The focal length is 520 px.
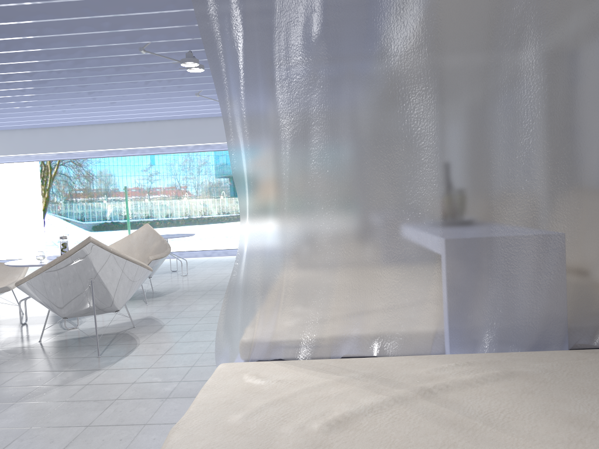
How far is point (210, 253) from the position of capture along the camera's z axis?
929 centimetres

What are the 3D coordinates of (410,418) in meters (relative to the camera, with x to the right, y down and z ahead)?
(0.25, 0.44, 1.17)

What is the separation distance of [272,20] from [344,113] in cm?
41

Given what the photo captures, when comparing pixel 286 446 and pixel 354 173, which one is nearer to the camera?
pixel 286 446

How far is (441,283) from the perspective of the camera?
1.74 m

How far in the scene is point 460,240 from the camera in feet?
5.74

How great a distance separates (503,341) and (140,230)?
4.54 m

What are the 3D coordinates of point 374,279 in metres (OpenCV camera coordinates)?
(0.26, 0.19, 1.81)

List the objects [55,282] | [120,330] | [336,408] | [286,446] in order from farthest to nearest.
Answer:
[120,330] → [55,282] → [336,408] → [286,446]

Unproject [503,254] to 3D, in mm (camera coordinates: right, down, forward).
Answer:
(708, 103, 1801)

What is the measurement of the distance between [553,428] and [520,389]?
0.68ft

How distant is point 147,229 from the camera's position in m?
5.59

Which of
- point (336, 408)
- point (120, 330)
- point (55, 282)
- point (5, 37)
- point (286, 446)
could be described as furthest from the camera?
point (5, 37)

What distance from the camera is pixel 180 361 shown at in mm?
3066

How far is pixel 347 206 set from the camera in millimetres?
1762

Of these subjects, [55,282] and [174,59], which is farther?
[174,59]

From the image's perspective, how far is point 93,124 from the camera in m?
9.13

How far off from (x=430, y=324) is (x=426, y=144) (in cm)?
60

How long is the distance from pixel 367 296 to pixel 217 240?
367 inches

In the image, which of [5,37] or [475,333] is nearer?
[475,333]

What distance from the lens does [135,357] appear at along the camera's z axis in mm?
3200

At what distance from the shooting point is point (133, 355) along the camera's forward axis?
10.7 feet

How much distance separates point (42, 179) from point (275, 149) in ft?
35.2
